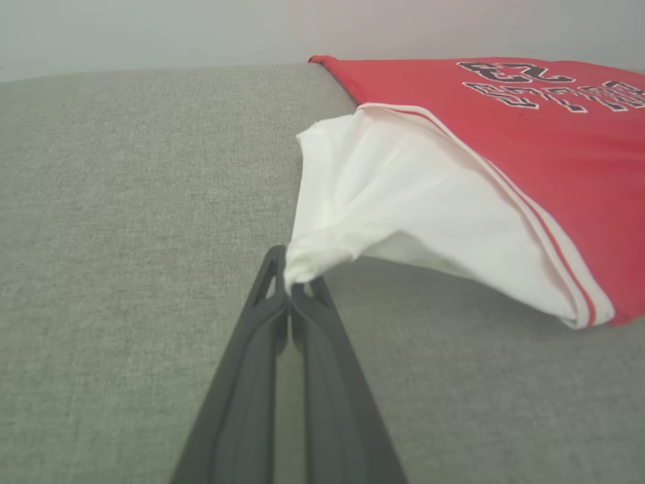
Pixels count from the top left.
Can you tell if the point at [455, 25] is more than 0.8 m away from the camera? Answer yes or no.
No.
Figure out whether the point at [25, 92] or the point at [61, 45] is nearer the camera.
The point at [25, 92].
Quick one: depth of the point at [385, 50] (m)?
0.504 m.
